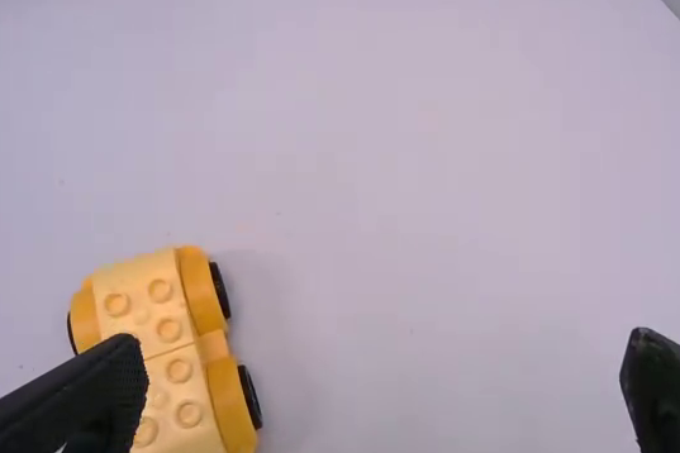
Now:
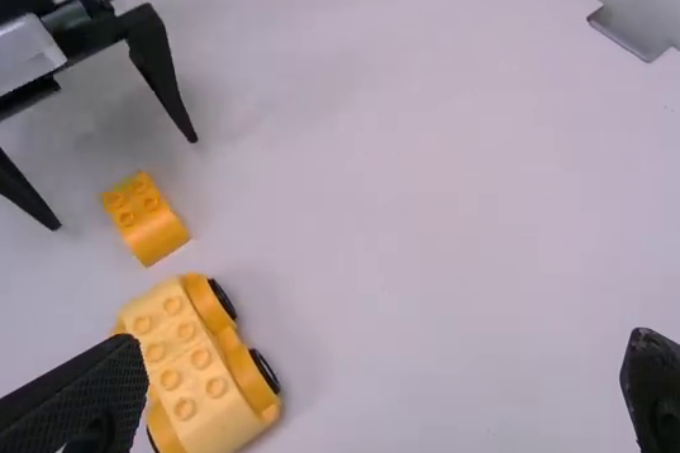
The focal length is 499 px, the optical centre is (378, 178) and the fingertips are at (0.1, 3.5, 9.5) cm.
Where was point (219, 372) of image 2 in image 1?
[197, 395]
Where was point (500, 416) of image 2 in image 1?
out of view
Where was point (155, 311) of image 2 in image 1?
[136, 290]
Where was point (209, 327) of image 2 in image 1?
[197, 325]
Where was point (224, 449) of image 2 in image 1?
out of view
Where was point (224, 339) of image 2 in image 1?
[210, 344]
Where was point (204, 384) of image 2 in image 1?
[175, 405]
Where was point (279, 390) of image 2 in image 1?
[260, 425]
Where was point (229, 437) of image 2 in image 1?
out of view
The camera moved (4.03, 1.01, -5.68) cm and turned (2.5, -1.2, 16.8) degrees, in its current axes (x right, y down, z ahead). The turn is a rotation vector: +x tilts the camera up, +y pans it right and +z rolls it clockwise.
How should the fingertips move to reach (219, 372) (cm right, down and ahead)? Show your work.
Match in image 1: (197, 395)
Lens distortion: small
Without the rotation = (197, 395) rotated by (-2.5, 1.2, -16.8) degrees = (279, 462)
Disparity in y = 462 - 372 = 90 px
Pixels from centre = 462 - 178 = 284 px
Depth = (focal length * move down - pixels from centre * move ahead) / disparity = (499 * 1.01 - 284 * (-5.68)) / 90 = (503.99 - (-1613.12)) / 90 = 2117.11 / 90 = 23.5 cm
Right of the camera = (x - centre x) * depth / focal length = (219 - 378) * 23.5 / 499 = -7.5 cm
Down from the camera = (y - centre y) * depth / focal length = (372 - 178) * 23.5 / 499 = 9.1 cm
Offset = (right, down, depth) - fingertips = (-7.5, 9.1, 23.5) - (0.1, 3.5, 9.5) = (-7.6, 5.6, 14.0) cm
Between the fingers? no
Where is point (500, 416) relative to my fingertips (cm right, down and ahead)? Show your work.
Match in image 1: out of view, so can't triangulate
Depth by eye ≈ 25.9 cm
Right of the camera ≈ 6.4 cm
Down from the camera ≈ 12.5 cm
Offset = (right, down, depth) - fingertips = (6.4, 12.5, 25.9) - (0.1, 3.5, 9.5) = (6.3, 9.0, 16.4) cm
Between the fingers? no
